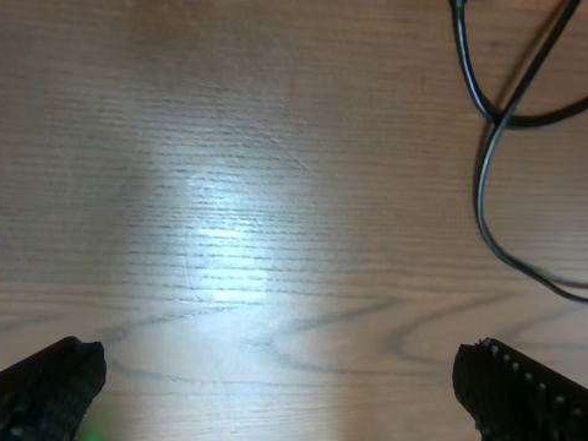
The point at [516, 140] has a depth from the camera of 9 in.
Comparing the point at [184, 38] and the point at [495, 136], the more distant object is the point at [495, 136].
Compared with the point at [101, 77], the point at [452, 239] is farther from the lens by 3 in.
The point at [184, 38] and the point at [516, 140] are 7 in apart.
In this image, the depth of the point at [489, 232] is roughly 10 in.
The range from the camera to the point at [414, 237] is 10 in.
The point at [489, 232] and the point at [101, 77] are 9 in apart.
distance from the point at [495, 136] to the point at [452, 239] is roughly 3 in
